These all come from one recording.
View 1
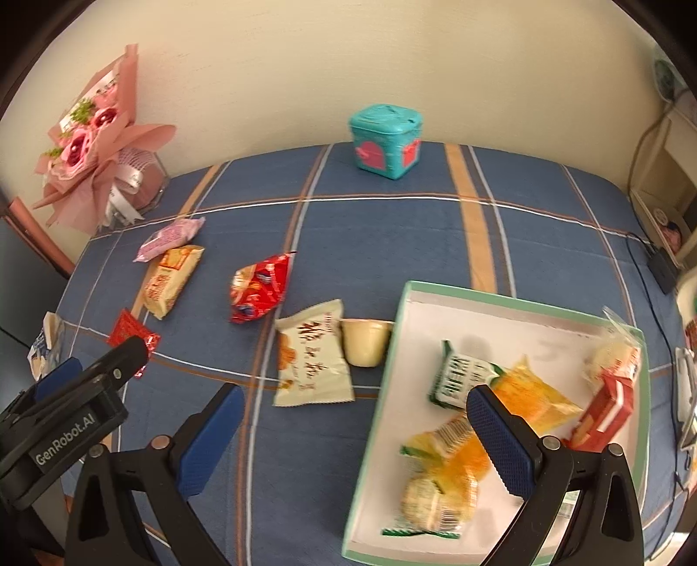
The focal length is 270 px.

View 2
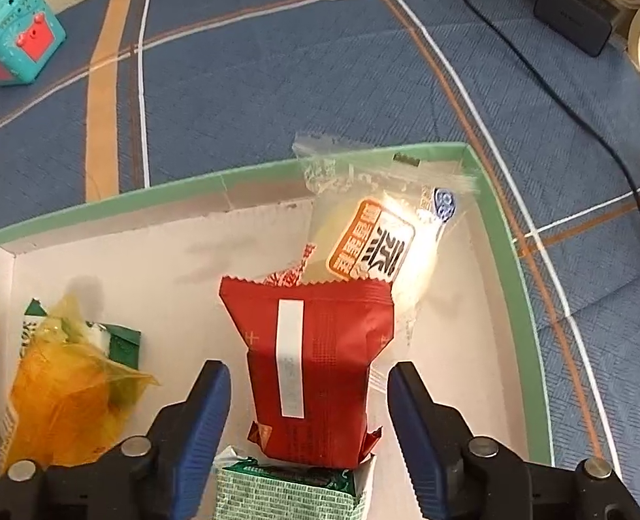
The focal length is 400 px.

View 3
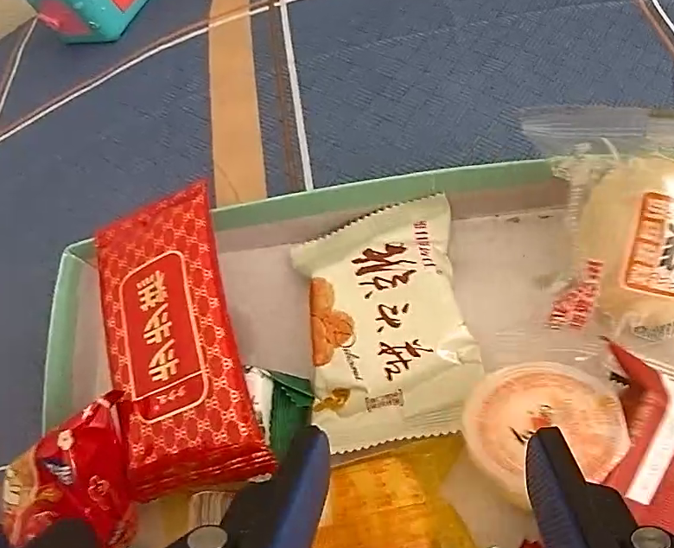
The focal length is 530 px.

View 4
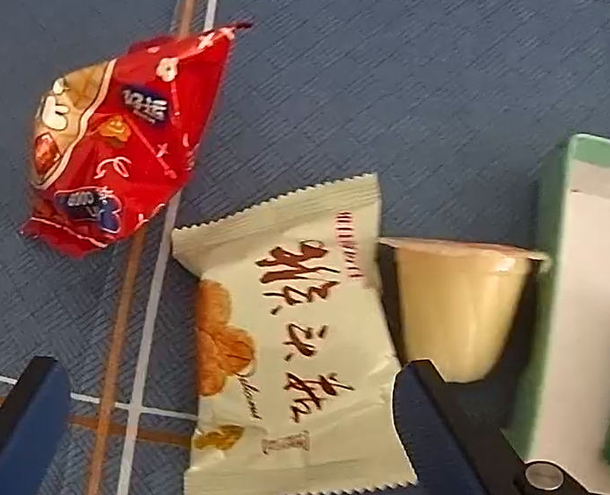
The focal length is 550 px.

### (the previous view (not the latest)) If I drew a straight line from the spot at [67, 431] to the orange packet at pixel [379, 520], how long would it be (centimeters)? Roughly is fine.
11 centimeters

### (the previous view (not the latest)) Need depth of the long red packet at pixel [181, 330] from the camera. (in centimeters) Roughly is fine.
18 centimeters

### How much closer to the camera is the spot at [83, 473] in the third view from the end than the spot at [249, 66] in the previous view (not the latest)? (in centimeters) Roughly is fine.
20 centimeters

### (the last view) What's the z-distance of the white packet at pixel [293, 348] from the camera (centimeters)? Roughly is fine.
14 centimeters

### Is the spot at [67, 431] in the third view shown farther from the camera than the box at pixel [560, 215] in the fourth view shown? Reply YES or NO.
YES

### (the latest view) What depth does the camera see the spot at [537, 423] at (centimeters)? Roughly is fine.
12 centimeters

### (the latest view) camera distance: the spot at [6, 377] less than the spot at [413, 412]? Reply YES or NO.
NO

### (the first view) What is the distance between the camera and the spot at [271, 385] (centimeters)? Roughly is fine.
22 centimeters

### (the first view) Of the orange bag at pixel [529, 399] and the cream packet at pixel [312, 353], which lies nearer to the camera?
the orange bag

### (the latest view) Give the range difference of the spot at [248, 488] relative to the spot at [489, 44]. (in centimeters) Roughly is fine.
-5 centimeters

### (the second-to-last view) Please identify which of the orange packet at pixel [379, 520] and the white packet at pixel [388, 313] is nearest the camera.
the orange packet

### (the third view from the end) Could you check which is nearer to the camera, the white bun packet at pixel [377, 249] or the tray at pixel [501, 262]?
the white bun packet

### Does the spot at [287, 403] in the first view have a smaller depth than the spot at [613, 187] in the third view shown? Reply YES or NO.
NO

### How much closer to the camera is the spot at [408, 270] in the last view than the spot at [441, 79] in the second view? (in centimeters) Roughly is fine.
8 centimeters

